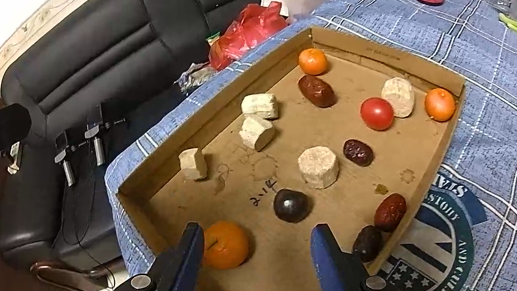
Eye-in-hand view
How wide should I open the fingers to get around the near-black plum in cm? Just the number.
3.1

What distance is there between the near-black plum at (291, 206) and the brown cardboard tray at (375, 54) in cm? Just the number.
20.1

